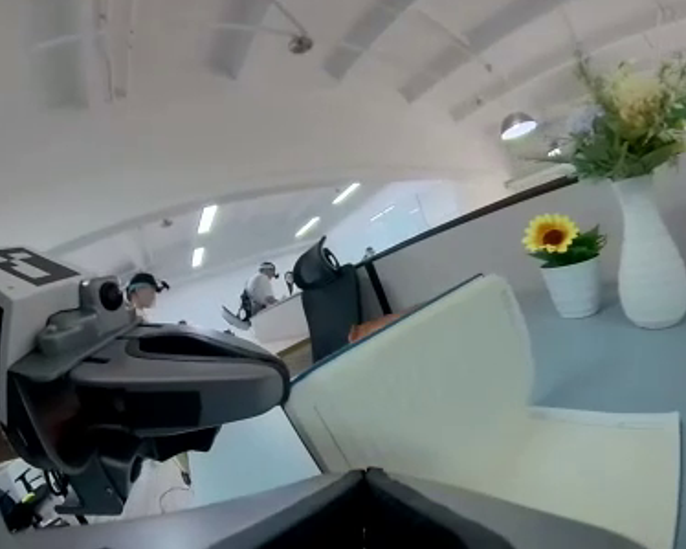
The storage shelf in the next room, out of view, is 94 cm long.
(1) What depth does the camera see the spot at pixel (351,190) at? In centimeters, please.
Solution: 537.9 centimeters.
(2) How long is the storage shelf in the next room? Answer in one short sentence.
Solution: The storage shelf is 94 cm long.
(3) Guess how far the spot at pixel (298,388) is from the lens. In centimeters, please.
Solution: 13.6 centimeters.
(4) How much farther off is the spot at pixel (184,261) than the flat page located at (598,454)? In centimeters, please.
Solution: 471.5 centimeters.
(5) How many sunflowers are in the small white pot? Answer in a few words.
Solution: Just one.
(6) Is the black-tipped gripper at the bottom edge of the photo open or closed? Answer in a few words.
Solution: It looks closed.
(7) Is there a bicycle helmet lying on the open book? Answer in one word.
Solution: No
